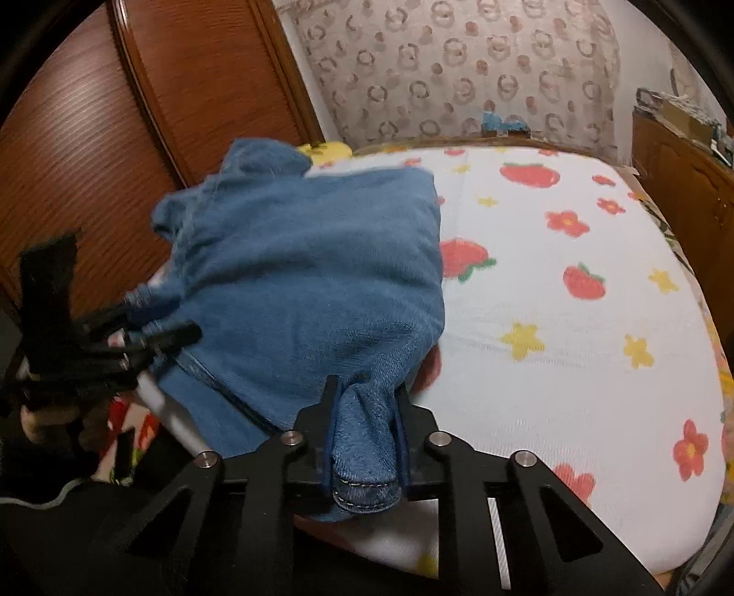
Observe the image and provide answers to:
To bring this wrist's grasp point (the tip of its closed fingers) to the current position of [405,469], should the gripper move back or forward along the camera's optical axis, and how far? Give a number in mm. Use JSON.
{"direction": "back", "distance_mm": 57}

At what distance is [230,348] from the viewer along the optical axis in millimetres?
173

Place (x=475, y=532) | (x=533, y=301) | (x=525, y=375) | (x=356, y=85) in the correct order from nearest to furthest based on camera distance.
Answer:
(x=475, y=532) < (x=525, y=375) < (x=533, y=301) < (x=356, y=85)

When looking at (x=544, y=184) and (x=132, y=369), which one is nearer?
(x=132, y=369)

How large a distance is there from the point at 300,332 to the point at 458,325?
0.089 metres

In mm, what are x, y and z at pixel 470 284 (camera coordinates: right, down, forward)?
(71, -21, 180)

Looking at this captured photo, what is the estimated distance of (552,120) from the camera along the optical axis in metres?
1.308

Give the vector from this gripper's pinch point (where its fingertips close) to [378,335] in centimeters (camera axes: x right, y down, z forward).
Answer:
(0.6, -2.8, 0.9)

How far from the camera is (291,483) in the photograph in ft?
0.220

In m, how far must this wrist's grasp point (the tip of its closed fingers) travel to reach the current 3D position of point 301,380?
0.036

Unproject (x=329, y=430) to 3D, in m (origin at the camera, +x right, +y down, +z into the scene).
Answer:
(-0.011, 0.036, 0.088)

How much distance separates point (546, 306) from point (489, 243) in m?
0.074

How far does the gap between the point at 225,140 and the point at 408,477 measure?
1183 mm

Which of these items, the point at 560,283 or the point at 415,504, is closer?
the point at 415,504

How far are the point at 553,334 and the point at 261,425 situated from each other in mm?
168

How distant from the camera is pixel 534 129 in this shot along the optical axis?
143.7 cm

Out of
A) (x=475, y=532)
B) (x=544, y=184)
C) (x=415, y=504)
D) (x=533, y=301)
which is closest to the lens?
(x=475, y=532)

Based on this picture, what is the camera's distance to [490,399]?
0.125 meters

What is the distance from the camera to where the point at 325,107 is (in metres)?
1.952

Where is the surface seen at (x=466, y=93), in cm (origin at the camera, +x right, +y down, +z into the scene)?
(72.9, -156.3, 148.3)

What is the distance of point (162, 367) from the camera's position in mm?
173

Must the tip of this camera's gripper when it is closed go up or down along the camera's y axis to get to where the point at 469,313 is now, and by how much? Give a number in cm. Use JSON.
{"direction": "up", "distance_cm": 3.9}

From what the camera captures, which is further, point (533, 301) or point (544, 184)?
point (544, 184)

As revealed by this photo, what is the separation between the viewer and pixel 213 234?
249 mm

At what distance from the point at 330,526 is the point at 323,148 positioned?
1368 mm

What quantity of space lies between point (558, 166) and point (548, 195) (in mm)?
99

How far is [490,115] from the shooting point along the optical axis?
4.974 feet
